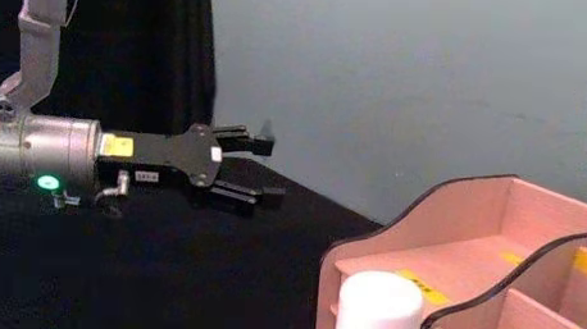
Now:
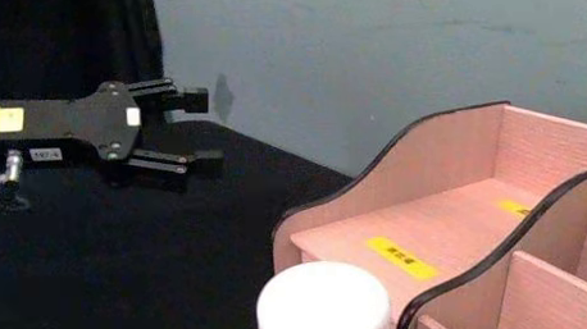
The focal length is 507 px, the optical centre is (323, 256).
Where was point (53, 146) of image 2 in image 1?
[153, 170]
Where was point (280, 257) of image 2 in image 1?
[325, 277]
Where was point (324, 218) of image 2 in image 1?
[363, 251]
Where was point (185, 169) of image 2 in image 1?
[255, 200]
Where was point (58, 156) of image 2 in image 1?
[155, 179]
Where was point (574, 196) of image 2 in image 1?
[558, 253]
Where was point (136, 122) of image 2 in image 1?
[218, 158]
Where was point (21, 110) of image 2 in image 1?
[131, 140]
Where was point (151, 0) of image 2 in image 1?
[211, 48]
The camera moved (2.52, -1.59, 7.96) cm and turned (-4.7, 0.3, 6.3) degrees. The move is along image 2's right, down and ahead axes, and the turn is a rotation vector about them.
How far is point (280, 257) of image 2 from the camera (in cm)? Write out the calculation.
Same point in image 1: (325, 277)
Lens distortion: small
With the camera's turn undone = (325, 277) rotated by (4.7, -0.3, -6.3) degrees = (322, 235)
Shift in x = 322 - 280 = 42 px
Pixels from centre = 322 - 323 = -1 px
Depth = (focal length * move right - pixels from centre * move ahead) / shift = (507 * 2.52 - (-1) * 7.96) / 42 = (1277.64 - (-7.96)) / 42 = 1285.6 / 42 = 30.6 cm
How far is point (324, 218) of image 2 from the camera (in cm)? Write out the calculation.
Same point in image 1: (363, 251)
Lens distortion: small
With the camera's turn undone = (363, 251) rotated by (4.7, -0.3, -6.3) degrees = (357, 205)
Shift in x = 357 - 324 = 33 px
Pixels from centre = 357 - 323 = 34 px
Depth = (focal length * move right - pixels from centre * move ahead) / shift = (507 * 2.52 - 34 * 7.96) / 33 = (1277.64 - 270.64) / 33 = 1007 / 33 = 30.5 cm
